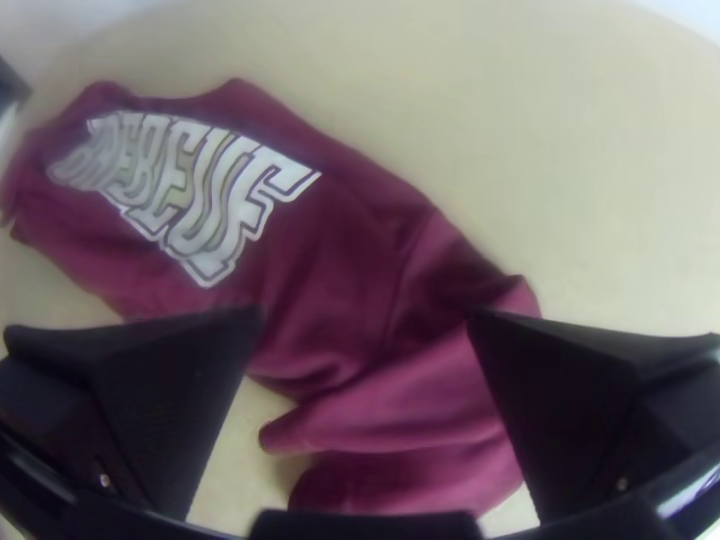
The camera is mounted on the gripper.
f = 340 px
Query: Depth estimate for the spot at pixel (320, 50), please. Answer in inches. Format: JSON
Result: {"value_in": 8.8}
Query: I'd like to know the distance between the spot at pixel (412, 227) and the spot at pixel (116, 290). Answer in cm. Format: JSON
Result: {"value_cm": 16.6}
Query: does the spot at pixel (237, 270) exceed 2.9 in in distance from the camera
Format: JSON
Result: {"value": true}
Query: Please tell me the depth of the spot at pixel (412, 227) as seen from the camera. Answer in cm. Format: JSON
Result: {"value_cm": 15.4}
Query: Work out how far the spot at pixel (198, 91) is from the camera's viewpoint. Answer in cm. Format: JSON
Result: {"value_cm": 23.8}
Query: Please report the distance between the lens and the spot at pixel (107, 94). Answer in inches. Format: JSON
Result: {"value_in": 9.7}
